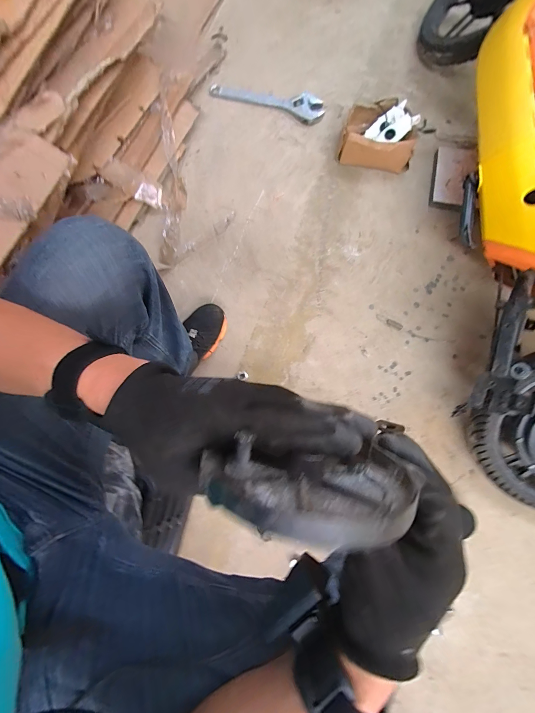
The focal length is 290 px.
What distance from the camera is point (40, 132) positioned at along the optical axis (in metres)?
0.581

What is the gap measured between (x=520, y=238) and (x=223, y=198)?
710 millimetres

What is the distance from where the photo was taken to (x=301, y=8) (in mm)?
929

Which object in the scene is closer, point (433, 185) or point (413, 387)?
point (413, 387)

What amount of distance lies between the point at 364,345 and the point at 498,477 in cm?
40.7

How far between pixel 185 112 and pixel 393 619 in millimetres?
1114

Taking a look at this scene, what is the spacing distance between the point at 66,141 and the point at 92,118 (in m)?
0.084

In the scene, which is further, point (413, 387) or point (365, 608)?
point (413, 387)

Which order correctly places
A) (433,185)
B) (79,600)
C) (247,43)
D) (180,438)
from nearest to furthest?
(180,438) → (79,600) → (433,185) → (247,43)

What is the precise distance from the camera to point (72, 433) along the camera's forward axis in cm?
35.2

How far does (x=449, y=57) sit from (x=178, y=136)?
2.575 ft

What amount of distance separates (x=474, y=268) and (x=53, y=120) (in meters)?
1.048

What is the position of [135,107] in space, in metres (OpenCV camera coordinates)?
(-0.346, -0.655, 0.752)

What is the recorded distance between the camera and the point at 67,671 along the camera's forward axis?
0.277 meters

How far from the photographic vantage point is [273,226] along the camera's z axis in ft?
2.605

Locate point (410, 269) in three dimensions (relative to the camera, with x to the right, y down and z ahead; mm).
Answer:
(393, -240, 787)

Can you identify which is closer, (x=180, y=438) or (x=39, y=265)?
(x=180, y=438)

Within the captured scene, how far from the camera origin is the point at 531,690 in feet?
2.030

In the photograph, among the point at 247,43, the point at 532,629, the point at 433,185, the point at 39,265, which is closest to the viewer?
the point at 39,265

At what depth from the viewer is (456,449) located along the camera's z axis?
0.705m

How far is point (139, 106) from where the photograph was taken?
75.7 centimetres

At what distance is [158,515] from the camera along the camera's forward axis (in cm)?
52.7

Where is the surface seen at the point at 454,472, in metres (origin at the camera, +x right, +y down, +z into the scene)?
(0.444, 0.275, 0.689)
